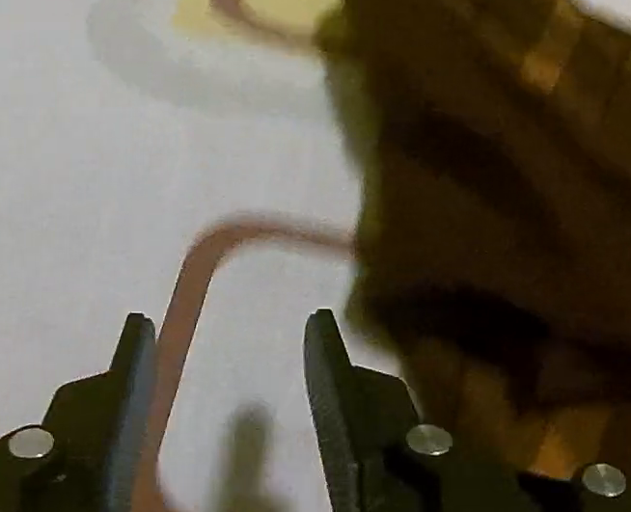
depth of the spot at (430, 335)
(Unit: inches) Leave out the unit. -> 6.2
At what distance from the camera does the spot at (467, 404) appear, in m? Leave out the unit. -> 0.149
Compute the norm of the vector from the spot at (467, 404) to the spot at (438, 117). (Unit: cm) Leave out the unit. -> 9.0
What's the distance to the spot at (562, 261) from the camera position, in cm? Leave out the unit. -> 15.5
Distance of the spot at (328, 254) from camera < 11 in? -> Yes
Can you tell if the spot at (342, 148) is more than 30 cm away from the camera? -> No
